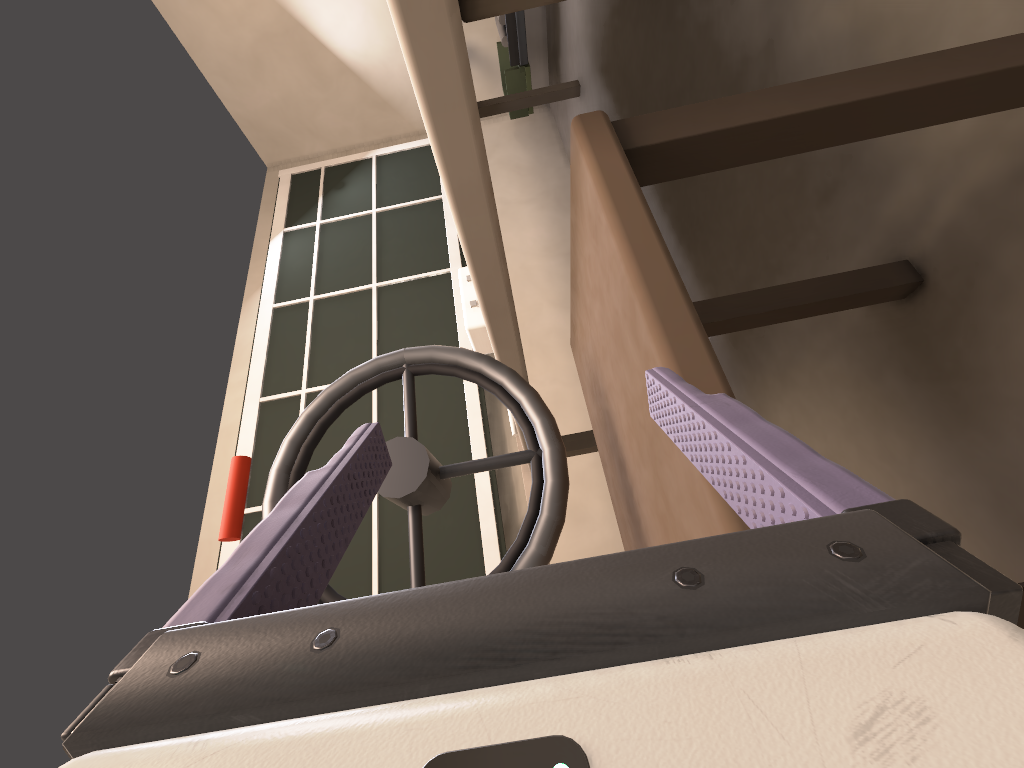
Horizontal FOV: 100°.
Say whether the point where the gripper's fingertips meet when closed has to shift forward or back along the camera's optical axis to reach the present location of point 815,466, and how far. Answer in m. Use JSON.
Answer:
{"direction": "back", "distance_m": 0.104}

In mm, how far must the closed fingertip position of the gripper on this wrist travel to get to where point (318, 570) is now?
106

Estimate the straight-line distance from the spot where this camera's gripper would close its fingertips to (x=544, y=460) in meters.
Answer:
0.294

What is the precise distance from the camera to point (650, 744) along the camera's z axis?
0.045m

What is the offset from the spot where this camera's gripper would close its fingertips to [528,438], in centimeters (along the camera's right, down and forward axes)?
(1.8, 4.8, 30.0)

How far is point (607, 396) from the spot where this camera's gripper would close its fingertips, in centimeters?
34.4

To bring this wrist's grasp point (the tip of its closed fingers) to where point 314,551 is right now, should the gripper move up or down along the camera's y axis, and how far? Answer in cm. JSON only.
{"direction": "down", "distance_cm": 3.5}

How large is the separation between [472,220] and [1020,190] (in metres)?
0.732

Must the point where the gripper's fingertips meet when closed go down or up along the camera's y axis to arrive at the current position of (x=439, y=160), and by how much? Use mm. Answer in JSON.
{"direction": "up", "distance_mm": 271}

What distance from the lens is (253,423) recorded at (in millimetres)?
2557

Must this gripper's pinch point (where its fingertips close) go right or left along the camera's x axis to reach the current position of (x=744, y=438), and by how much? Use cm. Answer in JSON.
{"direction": "right", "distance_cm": 6.5}

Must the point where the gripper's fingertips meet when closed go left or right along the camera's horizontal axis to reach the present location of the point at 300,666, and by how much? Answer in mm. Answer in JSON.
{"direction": "left", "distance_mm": 34}

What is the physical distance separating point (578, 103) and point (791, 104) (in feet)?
9.525

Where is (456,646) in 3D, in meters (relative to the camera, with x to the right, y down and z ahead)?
(-0.008, 0.039, 0.063)

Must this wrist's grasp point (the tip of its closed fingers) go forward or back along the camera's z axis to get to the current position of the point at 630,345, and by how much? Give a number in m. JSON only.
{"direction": "forward", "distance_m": 0.166}

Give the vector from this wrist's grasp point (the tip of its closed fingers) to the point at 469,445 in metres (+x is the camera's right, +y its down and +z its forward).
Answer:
(-0.235, 0.321, 2.135)

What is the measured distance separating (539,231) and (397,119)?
1.835 m

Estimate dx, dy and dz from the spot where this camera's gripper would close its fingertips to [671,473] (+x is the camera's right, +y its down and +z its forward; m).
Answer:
(0.120, 0.052, 0.119)

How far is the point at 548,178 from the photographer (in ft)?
11.395

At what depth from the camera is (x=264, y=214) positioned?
3.703 meters
